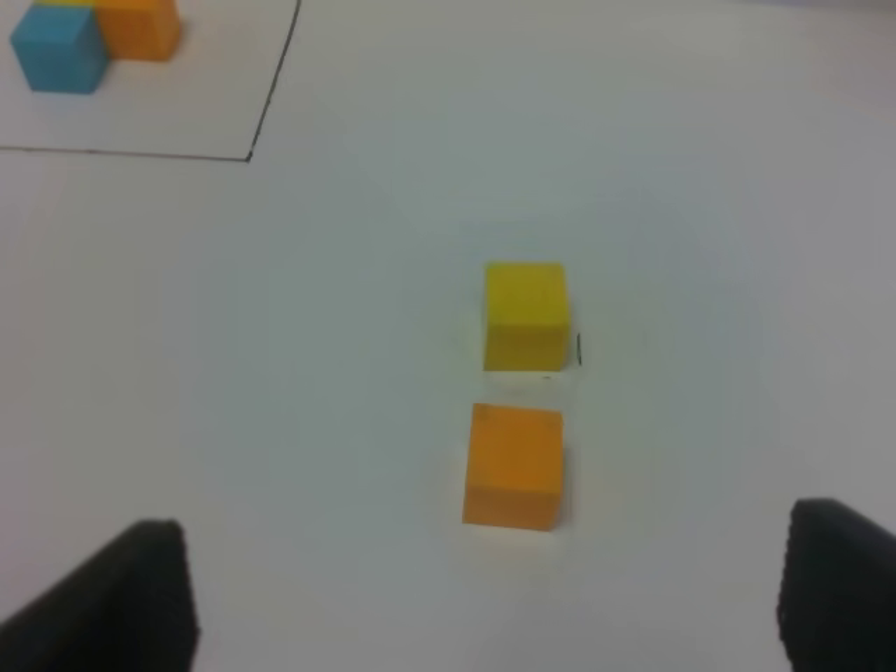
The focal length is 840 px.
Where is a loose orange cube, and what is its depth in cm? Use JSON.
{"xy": [514, 464], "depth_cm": 35.6}
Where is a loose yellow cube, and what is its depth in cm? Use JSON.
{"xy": [525, 317], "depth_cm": 40.3}
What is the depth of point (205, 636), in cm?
34.3
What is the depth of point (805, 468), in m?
0.394
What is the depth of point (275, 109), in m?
0.562
